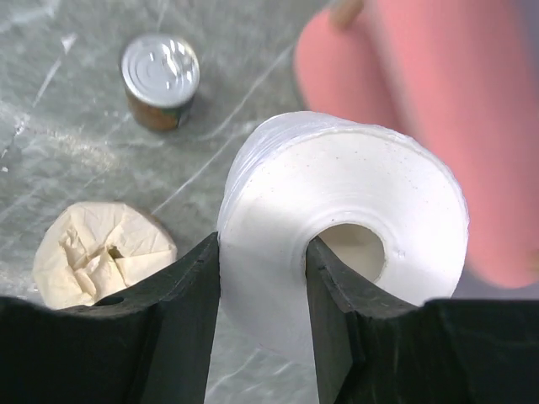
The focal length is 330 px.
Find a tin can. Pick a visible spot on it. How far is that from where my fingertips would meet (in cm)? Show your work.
Where the fingertips would meet: at (264, 241), depth ≈ 14.9 cm
Tin can: at (160, 62), depth ≈ 31.6 cm
Forward = object depth - fingertip depth = 31.6 - 14.9 = 16.7 cm
Right of the fingertips ≈ -10.5 cm
Down from the fingertips ≈ -15.0 cm
Straight-line distance = √(forward² + right² + down²) = √(16.7² + (-10.5)² + (-15.0)²) = 24.8 cm
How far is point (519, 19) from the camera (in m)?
0.363
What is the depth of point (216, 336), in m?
0.429
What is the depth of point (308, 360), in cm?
15.2
